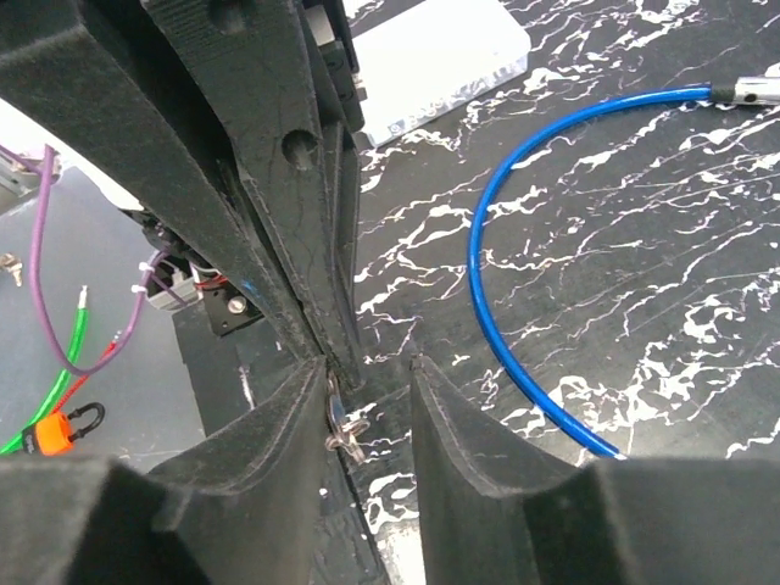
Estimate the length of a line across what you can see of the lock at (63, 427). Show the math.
Physical size ≈ 4.1 cm
Opposite edges: (55, 411), (72, 446)
Size in the image = sqrt((72 - 55)^2 + (446 - 411)^2) = 39 px
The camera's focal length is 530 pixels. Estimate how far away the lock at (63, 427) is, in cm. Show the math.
Depth = focal length * physical size / size in the image = 530 * 4.1 / 39 = 55.7 cm
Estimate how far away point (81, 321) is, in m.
0.610
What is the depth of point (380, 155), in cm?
59.8
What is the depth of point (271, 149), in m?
0.114
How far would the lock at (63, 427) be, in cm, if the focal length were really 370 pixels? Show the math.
Depth = focal length * physical size / size in the image = 370 * 4.1 / 39 = 38.9 cm
